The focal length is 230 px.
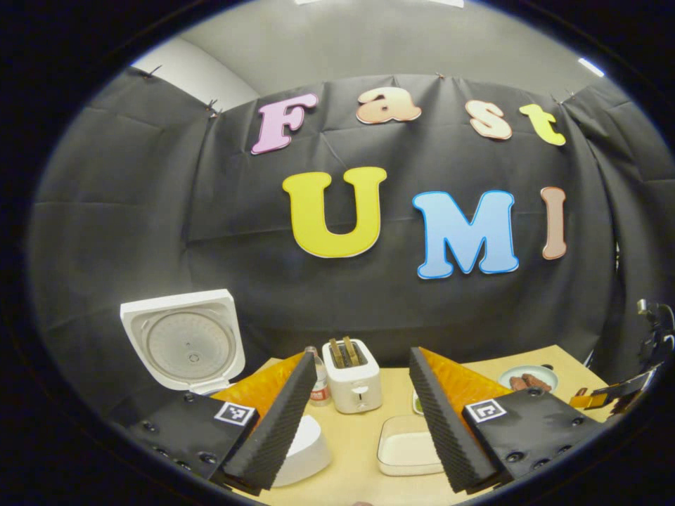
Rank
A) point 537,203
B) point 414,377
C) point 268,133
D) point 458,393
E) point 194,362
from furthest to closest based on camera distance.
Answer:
point 268,133 > point 537,203 > point 194,362 > point 414,377 > point 458,393

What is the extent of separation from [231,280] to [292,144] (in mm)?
657

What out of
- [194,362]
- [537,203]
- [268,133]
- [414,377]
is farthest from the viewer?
[268,133]

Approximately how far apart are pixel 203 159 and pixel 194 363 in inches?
38.61

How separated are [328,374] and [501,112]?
1221 mm

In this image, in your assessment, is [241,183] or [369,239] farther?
[241,183]

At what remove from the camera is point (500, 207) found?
60.6 cm

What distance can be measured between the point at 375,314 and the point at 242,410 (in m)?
0.73

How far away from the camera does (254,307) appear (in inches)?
32.99

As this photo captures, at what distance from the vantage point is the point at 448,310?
0.68 meters

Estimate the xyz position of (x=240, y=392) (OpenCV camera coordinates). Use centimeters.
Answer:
(-5.2, 7.9, 8.5)

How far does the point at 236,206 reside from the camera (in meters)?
0.82

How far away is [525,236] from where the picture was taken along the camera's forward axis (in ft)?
1.92

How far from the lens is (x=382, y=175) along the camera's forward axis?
69.5cm

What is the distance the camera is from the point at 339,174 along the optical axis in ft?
2.42

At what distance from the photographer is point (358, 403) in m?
0.47

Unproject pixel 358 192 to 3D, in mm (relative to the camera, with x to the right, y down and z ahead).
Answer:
(66, -230, 717)

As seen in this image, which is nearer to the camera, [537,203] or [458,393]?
[458,393]

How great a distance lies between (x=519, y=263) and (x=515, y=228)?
0.488 feet

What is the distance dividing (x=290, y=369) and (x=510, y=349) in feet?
3.13

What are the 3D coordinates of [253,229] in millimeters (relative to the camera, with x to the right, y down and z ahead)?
(-322, -102, 810)

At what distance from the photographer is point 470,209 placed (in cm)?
64.2

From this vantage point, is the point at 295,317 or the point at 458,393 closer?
the point at 458,393
